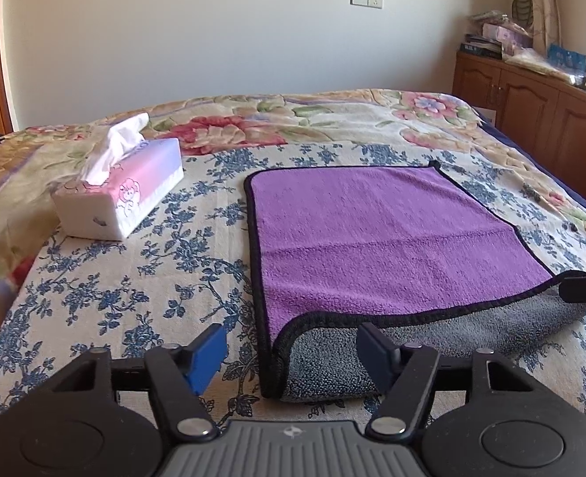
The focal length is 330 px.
Query: Point [506, 236] and point [209, 292]: which is further from the camera?
Result: point [506, 236]
Query: I need to know: is point [431, 300] nearer the camera than point [220, 9] is? True or false?
Result: true
Query: Need the closer of point [412, 61] and point [80, 323] to the camera.
Result: point [80, 323]
Query: Between point [80, 323] and point [412, 61], how far is it (mm)? Don't use digits.
Result: one thousand eight hundred thirty-three millimetres
Query: What distance is point [71, 343] from the camera at (mm)? Don't use digits.
Result: one hundred eighty-six millimetres
